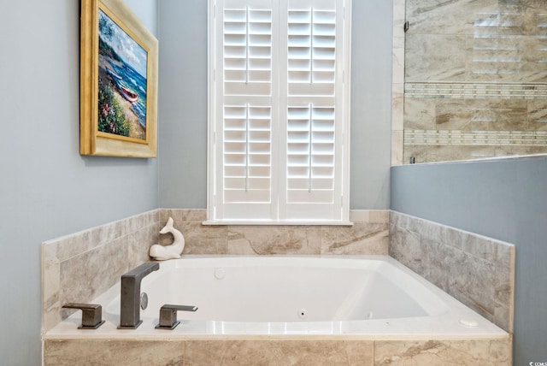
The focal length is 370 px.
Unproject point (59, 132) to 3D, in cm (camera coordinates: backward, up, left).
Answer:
(-135, 18, 78)

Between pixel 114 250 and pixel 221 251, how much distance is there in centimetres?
81

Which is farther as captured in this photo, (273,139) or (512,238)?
(273,139)

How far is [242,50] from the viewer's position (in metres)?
2.47

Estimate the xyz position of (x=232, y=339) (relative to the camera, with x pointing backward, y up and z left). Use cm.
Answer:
(-125, -53, 14)

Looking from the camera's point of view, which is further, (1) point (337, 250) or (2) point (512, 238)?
(1) point (337, 250)

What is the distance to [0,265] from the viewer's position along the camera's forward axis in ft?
3.40

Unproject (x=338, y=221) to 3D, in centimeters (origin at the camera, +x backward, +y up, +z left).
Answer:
(-251, -26, -44)

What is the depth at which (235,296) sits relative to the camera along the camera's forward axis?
225cm

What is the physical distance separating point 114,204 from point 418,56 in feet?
6.77

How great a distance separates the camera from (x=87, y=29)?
1.47m

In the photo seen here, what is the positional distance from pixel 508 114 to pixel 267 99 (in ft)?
4.61

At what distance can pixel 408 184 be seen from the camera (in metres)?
2.22

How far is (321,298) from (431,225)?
2.59ft

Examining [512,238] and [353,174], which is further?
[353,174]

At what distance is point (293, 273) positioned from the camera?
2.30m

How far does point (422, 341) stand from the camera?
4.14 feet

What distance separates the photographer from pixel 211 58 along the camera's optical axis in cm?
246

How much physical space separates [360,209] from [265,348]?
4.82ft

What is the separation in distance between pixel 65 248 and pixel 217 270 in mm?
1040

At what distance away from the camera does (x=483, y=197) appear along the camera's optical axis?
4.80 feet
